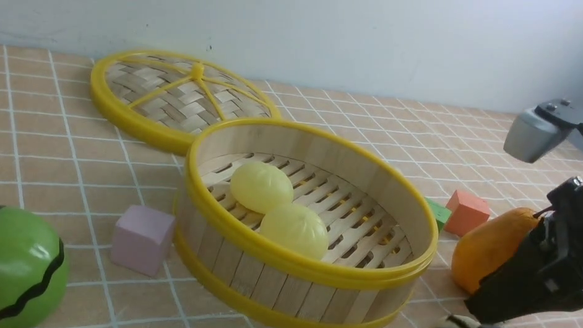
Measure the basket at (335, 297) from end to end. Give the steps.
Actual size ≈ 19.0 cm
Edges: (184, 177), (415, 281)
Size in pixels = √((415 - 184)² + (281 - 177)²) = 253 px
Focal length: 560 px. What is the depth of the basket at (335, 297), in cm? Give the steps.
Distance from the camera = focal length × actual size / size in pixels = 560 × 19.0 / 253 = 42.1 cm
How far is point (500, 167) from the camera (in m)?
0.780
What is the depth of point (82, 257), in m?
0.410
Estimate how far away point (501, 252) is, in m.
0.476
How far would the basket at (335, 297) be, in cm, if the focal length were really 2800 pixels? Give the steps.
Distance from the camera = focal length × actual size / size in pixels = 2800 × 19.0 / 253 = 210.3 cm
